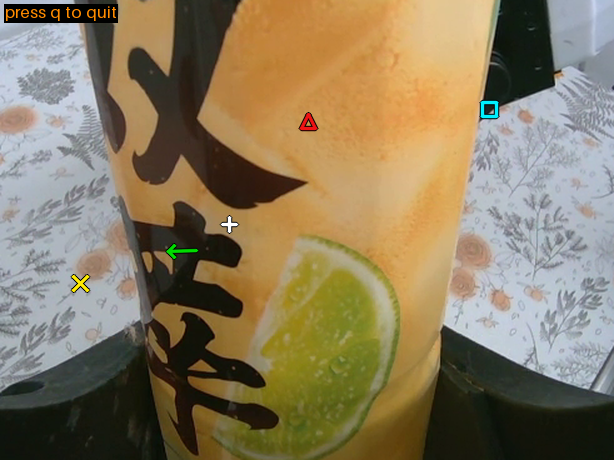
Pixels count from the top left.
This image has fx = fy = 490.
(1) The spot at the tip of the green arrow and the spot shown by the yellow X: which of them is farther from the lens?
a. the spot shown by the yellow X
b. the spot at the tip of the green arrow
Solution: a
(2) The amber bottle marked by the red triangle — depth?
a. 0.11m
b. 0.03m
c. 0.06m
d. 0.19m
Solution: c
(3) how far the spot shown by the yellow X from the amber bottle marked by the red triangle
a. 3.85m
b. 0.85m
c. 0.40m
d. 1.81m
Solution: c
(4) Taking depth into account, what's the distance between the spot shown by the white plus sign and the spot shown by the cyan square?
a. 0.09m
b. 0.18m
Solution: b
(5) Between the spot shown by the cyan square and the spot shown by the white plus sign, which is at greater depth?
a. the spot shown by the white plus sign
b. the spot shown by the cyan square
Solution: b
